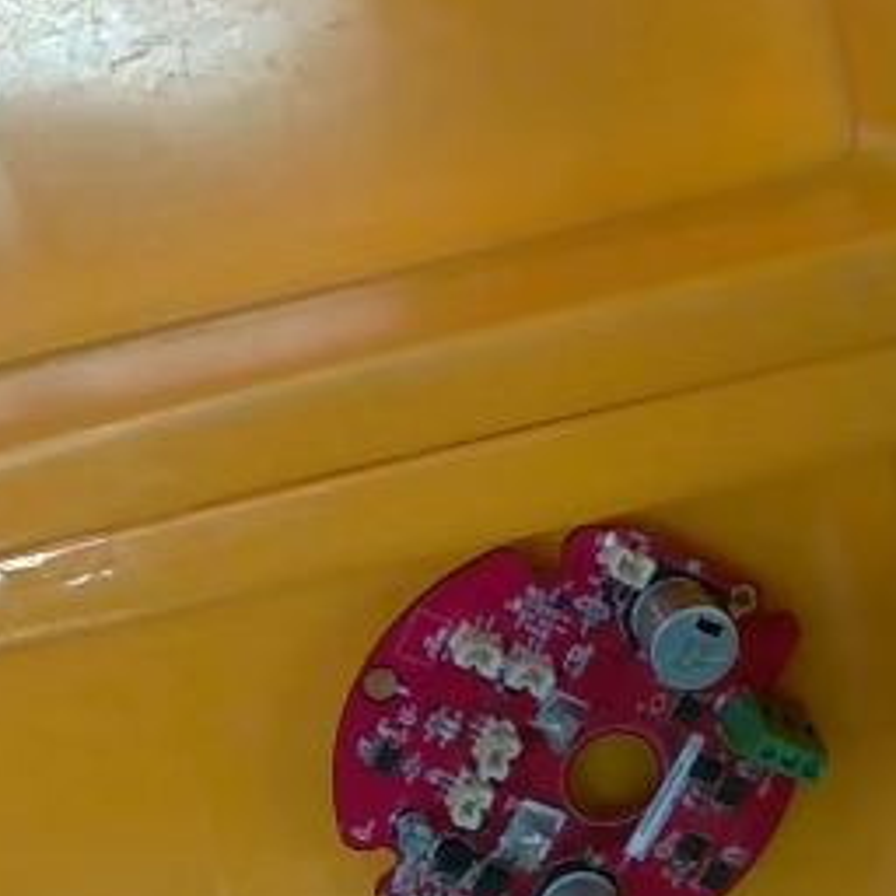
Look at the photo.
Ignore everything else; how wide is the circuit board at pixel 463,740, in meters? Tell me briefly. The circuit board at pixel 463,740 measures 0.09 meters across.
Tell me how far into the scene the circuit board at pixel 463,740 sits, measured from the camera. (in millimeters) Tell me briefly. The circuit board at pixel 463,740 sits 255 millimeters from the camera.
